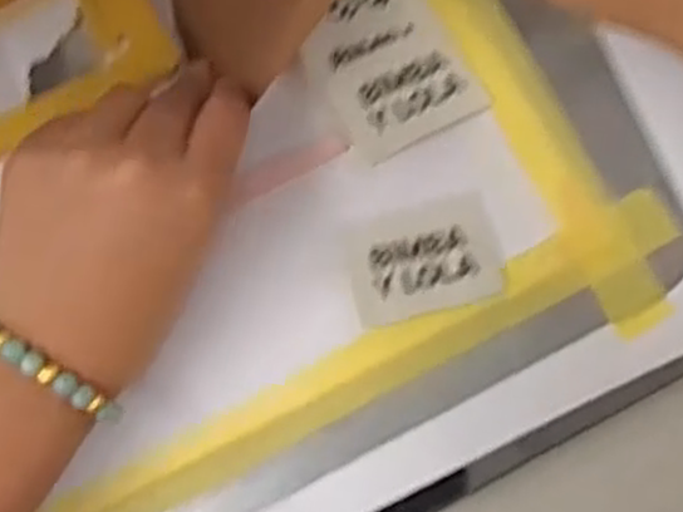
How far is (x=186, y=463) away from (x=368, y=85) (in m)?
0.16

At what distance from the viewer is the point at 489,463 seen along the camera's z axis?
362mm

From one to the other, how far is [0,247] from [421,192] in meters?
0.16

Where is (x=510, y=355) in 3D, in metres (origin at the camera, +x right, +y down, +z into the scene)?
(0.065, 0.038, 0.368)

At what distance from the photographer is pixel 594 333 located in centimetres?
37.0

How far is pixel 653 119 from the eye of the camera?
0.38 meters

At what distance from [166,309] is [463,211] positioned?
124 mm

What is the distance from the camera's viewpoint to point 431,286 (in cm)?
37.2

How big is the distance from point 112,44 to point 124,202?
0.11 metres

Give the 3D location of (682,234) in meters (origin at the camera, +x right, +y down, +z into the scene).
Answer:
(0.134, -0.009, 0.374)

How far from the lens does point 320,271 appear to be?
0.37m

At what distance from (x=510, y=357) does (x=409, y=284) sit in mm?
48

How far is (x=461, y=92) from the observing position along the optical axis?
0.39m

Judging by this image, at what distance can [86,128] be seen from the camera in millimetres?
315

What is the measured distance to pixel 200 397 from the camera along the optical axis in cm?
35.6

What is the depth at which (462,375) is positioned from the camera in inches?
14.45

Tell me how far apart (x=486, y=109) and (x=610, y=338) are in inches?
4.05

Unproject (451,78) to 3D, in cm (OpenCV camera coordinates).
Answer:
(4.4, -7.2, 38.6)
